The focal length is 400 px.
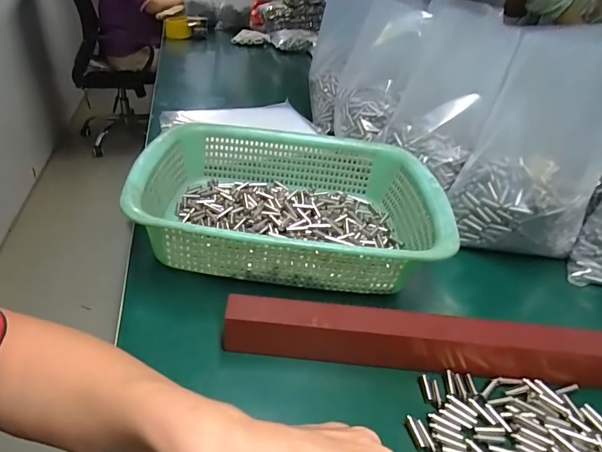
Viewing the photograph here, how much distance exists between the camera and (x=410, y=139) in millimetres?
514

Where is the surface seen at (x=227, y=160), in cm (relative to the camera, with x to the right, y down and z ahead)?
(-9.5, -8.4, 50.0)

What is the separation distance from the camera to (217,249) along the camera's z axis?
335mm

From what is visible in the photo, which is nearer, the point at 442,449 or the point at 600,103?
the point at 442,449

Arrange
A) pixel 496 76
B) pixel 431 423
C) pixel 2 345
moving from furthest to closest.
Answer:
pixel 496 76 → pixel 431 423 → pixel 2 345

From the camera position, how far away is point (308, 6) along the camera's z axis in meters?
1.328

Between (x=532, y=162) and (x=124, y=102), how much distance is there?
2.252 meters

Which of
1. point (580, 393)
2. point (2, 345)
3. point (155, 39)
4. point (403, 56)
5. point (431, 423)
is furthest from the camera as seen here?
point (155, 39)

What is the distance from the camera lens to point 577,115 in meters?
0.448

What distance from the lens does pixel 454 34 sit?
52.6 cm

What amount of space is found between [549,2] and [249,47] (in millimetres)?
843

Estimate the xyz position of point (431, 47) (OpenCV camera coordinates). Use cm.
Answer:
(16.7, -23.4, 55.5)

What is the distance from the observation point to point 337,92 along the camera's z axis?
685mm

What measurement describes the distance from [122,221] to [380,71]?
1566 millimetres

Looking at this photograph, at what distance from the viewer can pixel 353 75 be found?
644mm

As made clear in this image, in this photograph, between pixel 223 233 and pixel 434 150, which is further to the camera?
pixel 434 150

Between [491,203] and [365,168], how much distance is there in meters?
0.142

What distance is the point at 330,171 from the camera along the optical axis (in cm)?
51.1

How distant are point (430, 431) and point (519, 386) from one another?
3.50 inches

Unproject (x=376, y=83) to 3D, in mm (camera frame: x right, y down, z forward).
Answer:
(109, -215, 622)

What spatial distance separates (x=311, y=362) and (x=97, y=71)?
222.6cm

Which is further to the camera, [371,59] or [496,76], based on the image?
[371,59]

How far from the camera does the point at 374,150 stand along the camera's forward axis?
0.497m
